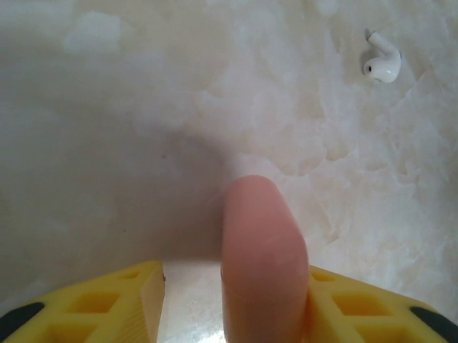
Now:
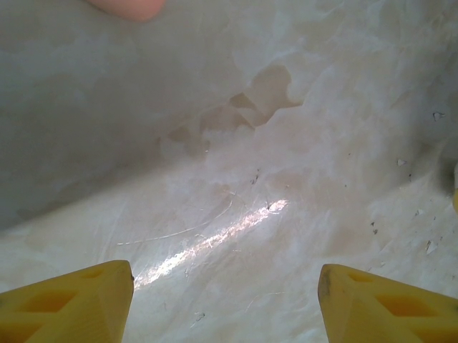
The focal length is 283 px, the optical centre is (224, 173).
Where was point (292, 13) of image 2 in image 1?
[396, 263]
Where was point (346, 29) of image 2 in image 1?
[424, 269]
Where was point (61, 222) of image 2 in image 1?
out of view
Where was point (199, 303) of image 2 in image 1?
out of view
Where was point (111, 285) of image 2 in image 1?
on the gripper
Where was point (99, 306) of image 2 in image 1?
on the gripper
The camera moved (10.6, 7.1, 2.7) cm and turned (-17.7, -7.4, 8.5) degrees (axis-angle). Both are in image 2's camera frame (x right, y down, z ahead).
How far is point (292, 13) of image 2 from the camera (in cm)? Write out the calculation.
Same point in image 1: (396, 263)
Lens distortion: small
Corrected for the turn = (396, 263) rotated by (17.7, 7.4, -8.5) degrees = (449, 147)
Parallax in x = 449 - 292 = 157 px
Pixels from centre = 449 - 224 = 225 px
Depth = (focal length * move right - pixels from centre * move ahead) / parallax = (283 * 10.6 - 225 * 2.7) / 157 = (2999.8 - 607.5) / 157 = 2392.3 / 157 = 15.2 cm
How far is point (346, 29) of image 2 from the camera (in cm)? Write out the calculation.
Same point in image 1: (424, 269)
Lens distortion: small
Corrected for the turn = (424, 269) rotated by (17.7, 7.4, -8.5) degrees = (481, 149)
Parallax in x = 481 - 346 = 135 px
Pixels from centre = 481 - 224 = 257 px
Depth = (focal length * move right - pixels from centre * move ahead) / parallax = (283 * 10.6 - 257 * 2.7) / 135 = (2999.8 - 693.9) / 135 = 2305.9 / 135 = 17.1 cm
